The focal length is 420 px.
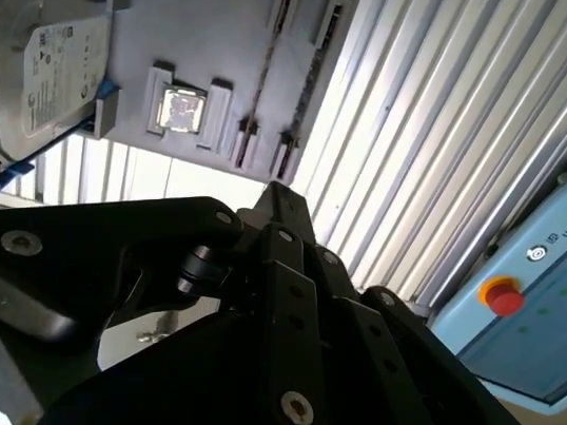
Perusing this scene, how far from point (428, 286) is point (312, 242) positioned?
35.4 centimetres

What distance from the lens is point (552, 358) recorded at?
45.5 cm

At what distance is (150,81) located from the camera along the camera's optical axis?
1.047 feet

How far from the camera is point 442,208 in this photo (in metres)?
0.399

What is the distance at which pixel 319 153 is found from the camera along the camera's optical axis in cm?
36.9

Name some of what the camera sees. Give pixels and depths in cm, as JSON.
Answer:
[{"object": "grey holder", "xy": [211, 36], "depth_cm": 31.3}, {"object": "hard drive", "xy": [46, 62], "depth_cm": 22.7}, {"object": "ram", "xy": [266, 77], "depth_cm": 32.9}, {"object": "square processor", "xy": [182, 108], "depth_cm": 33.1}]

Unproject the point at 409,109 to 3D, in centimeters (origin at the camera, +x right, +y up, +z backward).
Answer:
(10.3, 8.5, -35.1)

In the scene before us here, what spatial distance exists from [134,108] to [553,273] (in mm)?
402

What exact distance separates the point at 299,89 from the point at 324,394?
0.296 metres

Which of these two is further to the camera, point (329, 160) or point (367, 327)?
point (329, 160)

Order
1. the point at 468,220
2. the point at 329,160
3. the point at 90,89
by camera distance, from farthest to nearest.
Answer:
1. the point at 468,220
2. the point at 329,160
3. the point at 90,89

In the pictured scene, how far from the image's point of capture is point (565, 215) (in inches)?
14.28

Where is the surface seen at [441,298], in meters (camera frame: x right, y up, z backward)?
(0.169, -0.093, -0.453)

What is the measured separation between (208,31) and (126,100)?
3.41 inches

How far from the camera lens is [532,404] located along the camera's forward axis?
0.489 meters

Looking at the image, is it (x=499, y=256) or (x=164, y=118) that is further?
(x=499, y=256)

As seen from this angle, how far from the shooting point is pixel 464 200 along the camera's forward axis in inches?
15.57

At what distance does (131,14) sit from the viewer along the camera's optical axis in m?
0.304
